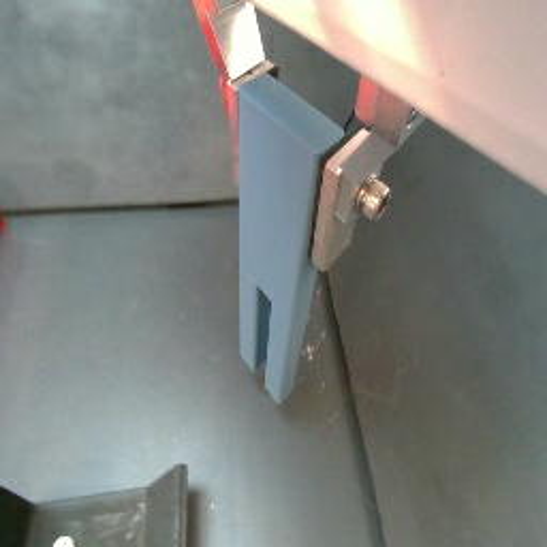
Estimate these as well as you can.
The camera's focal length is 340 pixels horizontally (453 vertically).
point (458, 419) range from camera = 19.6cm
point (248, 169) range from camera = 13.8cm
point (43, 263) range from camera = 31.0cm
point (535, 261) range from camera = 19.4cm
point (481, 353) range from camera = 19.8cm
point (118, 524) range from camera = 20.7cm
